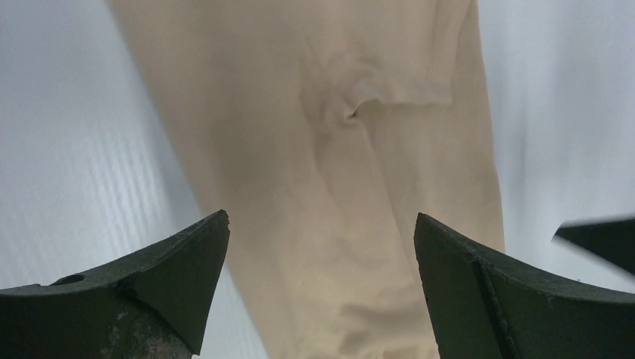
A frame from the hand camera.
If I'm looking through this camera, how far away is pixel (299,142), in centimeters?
20.8
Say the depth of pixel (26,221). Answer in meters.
0.164
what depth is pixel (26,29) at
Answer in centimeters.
15.1
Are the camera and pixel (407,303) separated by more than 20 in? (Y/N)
N
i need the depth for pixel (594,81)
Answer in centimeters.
30.3
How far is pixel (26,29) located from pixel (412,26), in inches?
8.5
